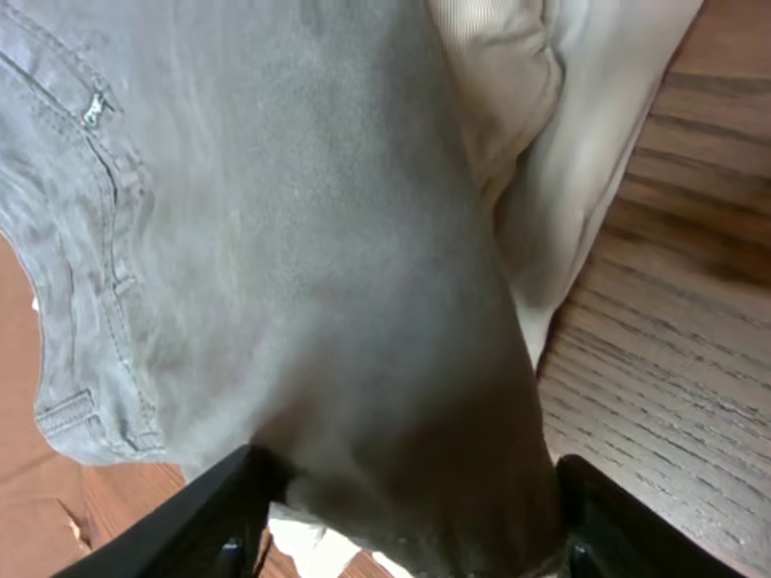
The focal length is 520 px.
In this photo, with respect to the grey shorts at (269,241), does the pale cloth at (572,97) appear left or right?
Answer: right
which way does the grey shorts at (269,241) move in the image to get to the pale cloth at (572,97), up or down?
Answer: up
